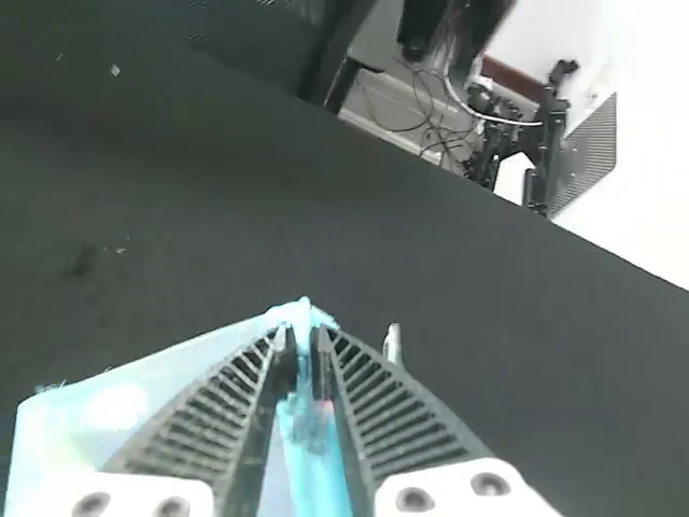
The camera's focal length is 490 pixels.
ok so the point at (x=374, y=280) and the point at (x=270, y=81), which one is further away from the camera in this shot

the point at (x=270, y=81)

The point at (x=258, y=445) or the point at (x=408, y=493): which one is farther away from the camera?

the point at (x=258, y=445)

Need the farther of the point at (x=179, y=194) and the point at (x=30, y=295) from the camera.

the point at (x=179, y=194)

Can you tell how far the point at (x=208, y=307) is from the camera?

33.2 centimetres

